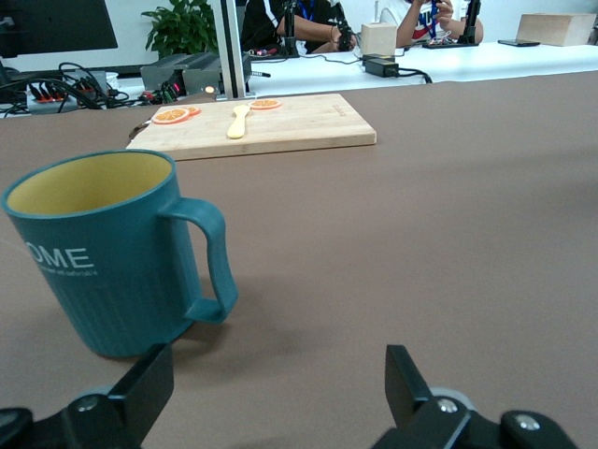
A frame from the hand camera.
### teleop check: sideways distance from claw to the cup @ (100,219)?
79 millimetres left

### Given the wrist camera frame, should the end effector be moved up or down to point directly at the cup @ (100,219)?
up

